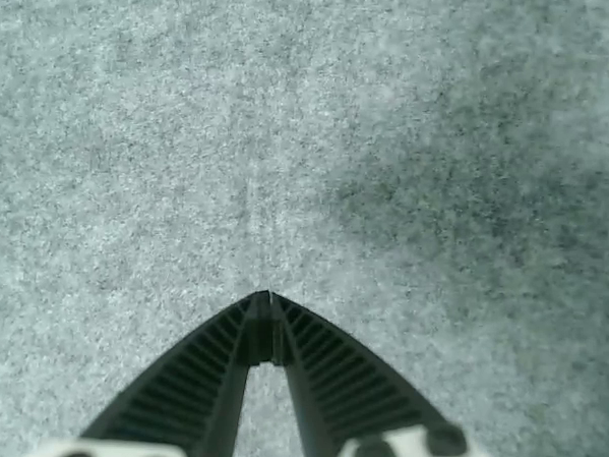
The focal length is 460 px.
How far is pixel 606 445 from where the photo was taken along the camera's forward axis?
173mm

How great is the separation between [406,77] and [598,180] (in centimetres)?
8.0

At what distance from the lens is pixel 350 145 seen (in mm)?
183

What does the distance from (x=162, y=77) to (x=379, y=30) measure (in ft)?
0.298

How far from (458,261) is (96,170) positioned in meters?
0.156

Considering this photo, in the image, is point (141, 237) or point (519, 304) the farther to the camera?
point (141, 237)

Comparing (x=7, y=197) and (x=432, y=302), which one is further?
(x=7, y=197)

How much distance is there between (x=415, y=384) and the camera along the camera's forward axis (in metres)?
0.183

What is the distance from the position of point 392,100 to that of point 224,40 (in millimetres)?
73

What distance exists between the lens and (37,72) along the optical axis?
19.9 centimetres

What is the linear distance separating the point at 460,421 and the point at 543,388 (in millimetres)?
34

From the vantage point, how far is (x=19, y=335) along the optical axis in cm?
20.7

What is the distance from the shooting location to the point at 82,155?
19.9 centimetres

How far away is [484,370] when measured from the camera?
17.9 centimetres

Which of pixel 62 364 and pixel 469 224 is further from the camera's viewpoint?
pixel 62 364

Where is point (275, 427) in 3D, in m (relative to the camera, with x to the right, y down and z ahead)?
(-0.012, 0.082, 0.191)

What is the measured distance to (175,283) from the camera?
195 mm

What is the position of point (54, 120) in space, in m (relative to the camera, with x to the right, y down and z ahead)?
(-0.109, -0.047, 0.200)

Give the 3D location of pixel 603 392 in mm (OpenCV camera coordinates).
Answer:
(112, 61, 173)

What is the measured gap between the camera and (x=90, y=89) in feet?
0.645

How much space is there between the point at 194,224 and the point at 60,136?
72mm
